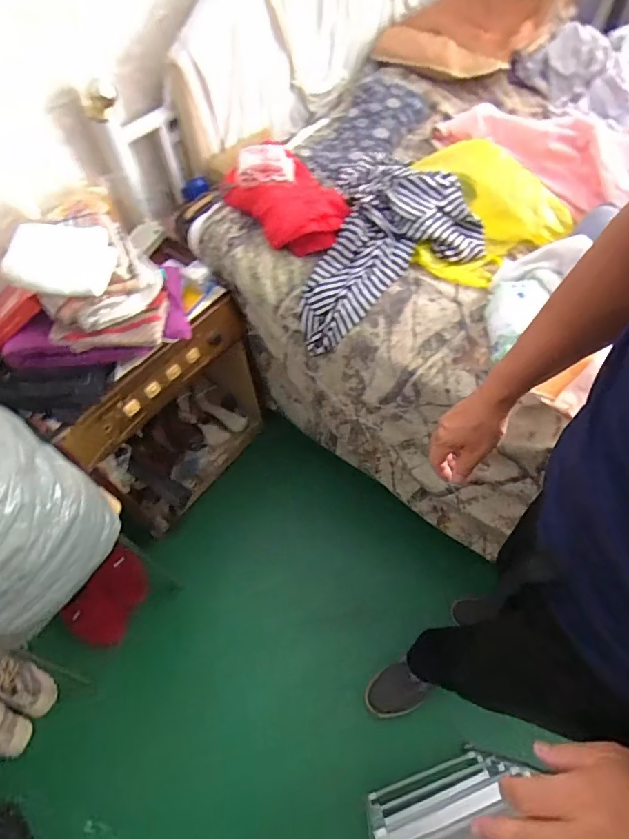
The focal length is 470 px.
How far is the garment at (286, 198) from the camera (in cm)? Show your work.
Edges: (237, 158), (335, 241)
Actual span ≈ 28.2 cm
Span in the image = √((335 - 237)² + (241 - 158)²) = 128 px
Distance = focal length × actual span / span in the image = 470 × 28.2 / 128 = 103.5 cm
